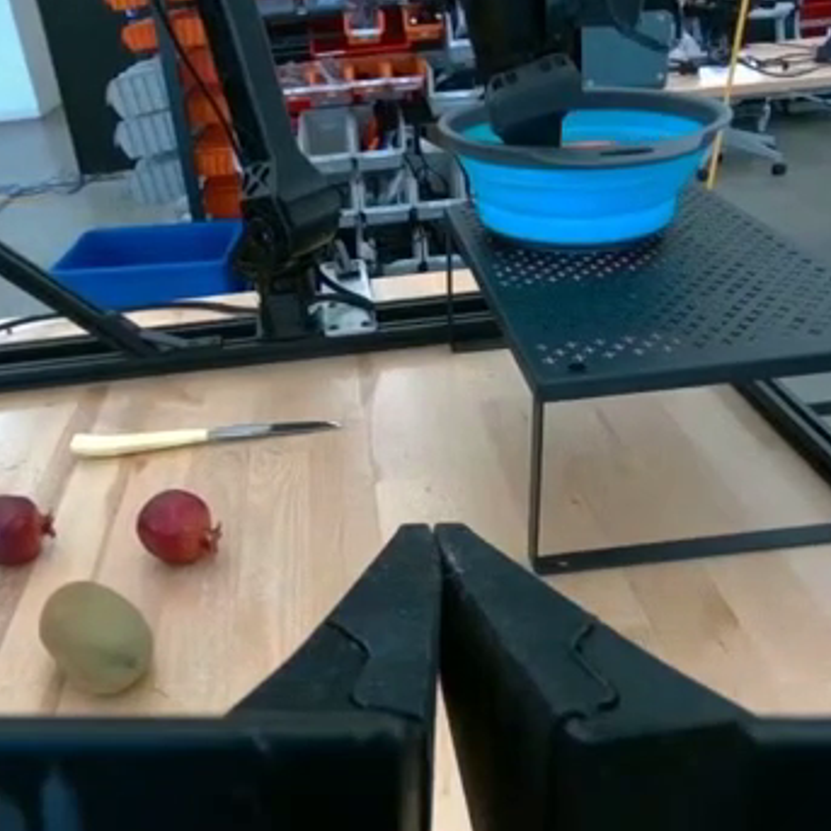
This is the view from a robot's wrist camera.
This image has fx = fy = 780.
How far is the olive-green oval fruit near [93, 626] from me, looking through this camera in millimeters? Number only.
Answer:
414
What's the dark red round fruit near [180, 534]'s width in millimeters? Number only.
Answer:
47
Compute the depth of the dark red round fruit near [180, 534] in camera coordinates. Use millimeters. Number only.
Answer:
497
